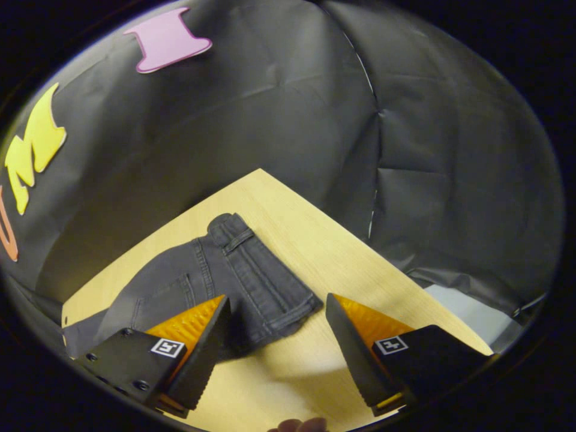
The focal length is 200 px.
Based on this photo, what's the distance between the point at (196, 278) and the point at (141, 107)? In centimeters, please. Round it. roughly 38 cm
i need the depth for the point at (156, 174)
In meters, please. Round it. roughly 0.32 m
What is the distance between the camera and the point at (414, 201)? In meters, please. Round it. roughly 0.63 m
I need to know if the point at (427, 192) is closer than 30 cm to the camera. no
